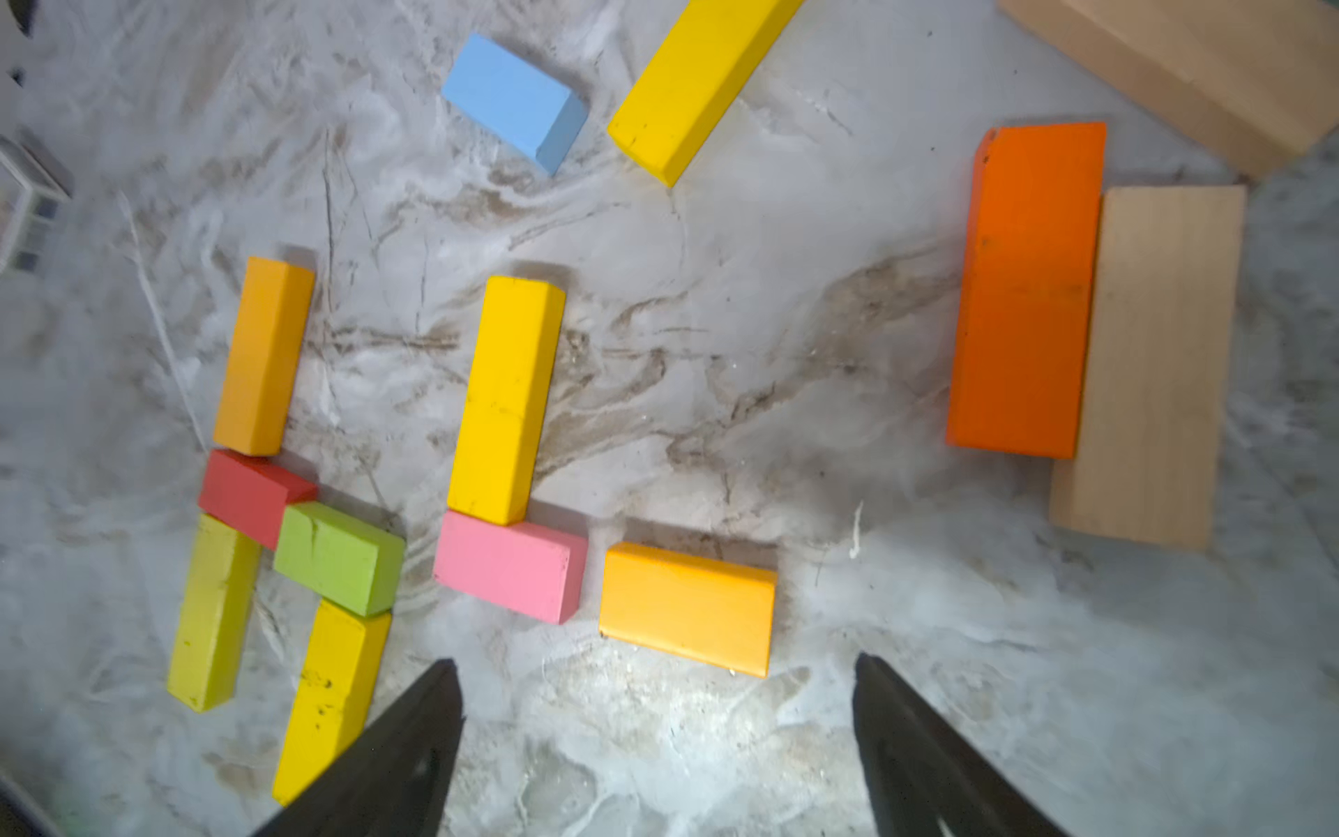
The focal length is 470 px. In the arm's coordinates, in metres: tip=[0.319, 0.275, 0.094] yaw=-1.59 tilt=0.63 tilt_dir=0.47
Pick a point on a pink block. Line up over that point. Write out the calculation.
Pink block: pixel (510, 566)
Spot straight below the gripper: (725, 597)
Gap right in the picture: about -0.083 m
Gap up in the picture: about 0.003 m
Picture right, in the arm's axes = (cos(yaw), sin(yaw)) = (cos(-1.59), sin(-1.59)) = (-0.019, -1.000)
Picture up, in the arm's axes = (-sin(yaw), cos(yaw)) = (1.000, -0.019)
Move = gap right * picture right + gap up * picture up = -0.083 * (-0.019, -1.000) + 0.003 * (1.000, -0.019) = (0.005, 0.083) m
New position = tip + move = (0.319, 0.275) + (0.005, 0.083) = (0.324, 0.358) m
Distance to move = sqrt(0.005^2 + 0.083^2) = 0.083 m
Lined up already (within 0.02 m)? 0.083 >= 0.02, so no
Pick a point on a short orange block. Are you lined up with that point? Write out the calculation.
Short orange block: pixel (689, 608)
Spot straight below the gripper: (725, 597)
Gap right in the picture: about -0.012 m
Gap up in the picture: about -0.004 m
Picture right, in the arm's axes = (cos(yaw), sin(yaw)) = (cos(-1.59), sin(-1.59)) = (-0.019, -1.000)
Picture up, in the arm's axes = (-sin(yaw), cos(yaw)) = (1.000, -0.019)
Move = gap right * picture right + gap up * picture up = -0.012 * (-0.019, -1.000) + (-0.004) * (1.000, -0.019) = (-0.004, 0.012) m
New position = tip + move = (0.319, 0.275) + (-0.004, 0.012) = (0.315, 0.287) m
Distance to move = sqrt((-0.004)^2 + 0.012^2) = 0.013 m
Lined up (within 0.02 m)? 0.013 < 0.02, so yes
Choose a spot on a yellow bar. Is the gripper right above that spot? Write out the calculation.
Yellow bar: pixel (504, 398)
Spot straight below the gripper: (725, 597)
Gap right in the picture: about -0.086 m
Gap up in the picture: about 0.064 m
Picture right, in the arm's axes = (cos(yaw), sin(yaw)) = (cos(-1.59), sin(-1.59)) = (-0.019, -1.000)
Picture up, in the arm's axes = (-sin(yaw), cos(yaw)) = (1.000, -0.019)
Move = gap right * picture right + gap up * picture up = -0.086 * (-0.019, -1.000) + 0.064 * (1.000, -0.019) = (0.066, 0.085) m
New position = tip + move = (0.319, 0.275) + (0.066, 0.085) = (0.385, 0.360) m
Distance to move = sqrt(0.066^2 + 0.085^2) = 0.108 m
Lined up (within 0.02 m)? 0.108 >= 0.02, so no
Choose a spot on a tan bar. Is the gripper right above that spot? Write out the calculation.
Tan bar: pixel (1153, 362)
Spot straight below the gripper: (725, 597)
Gap right in the picture: about 0.116 m
Gap up in the picture: about 0.067 m
Picture right, in the arm's axes = (cos(yaw), sin(yaw)) = (cos(-1.59), sin(-1.59)) = (-0.019, -1.000)
Picture up, in the arm's axes = (-sin(yaw), cos(yaw)) = (1.000, -0.019)
Move = gap right * picture right + gap up * picture up = 0.116 * (-0.019, -1.000) + 0.067 * (1.000, -0.019) = (0.065, -0.117) m
New position = tip + move = (0.319, 0.275) + (0.065, -0.117) = (0.384, 0.158) m
Distance to move = sqrt(0.065^2 + (-0.117)^2) = 0.134 m
Lined up (within 0.02 m)? 0.134 >= 0.02, so no
